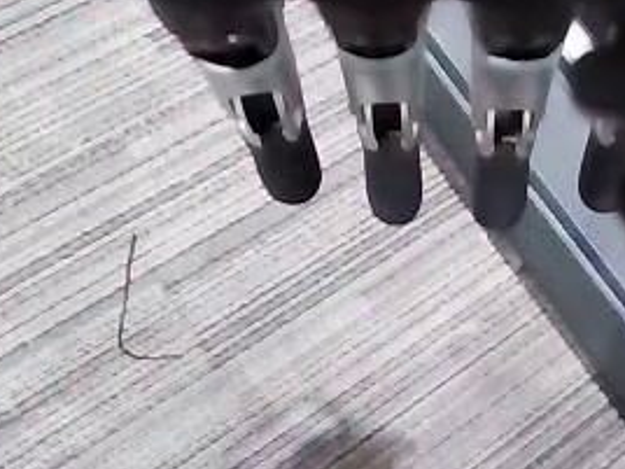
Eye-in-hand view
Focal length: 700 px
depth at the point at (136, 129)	67.5 centimetres
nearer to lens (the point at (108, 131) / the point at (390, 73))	the point at (390, 73)
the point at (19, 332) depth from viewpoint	61.1 centimetres
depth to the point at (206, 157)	66.3 centimetres
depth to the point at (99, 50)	70.5 centimetres
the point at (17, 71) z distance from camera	69.9 centimetres
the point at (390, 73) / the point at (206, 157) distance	51.8 centimetres
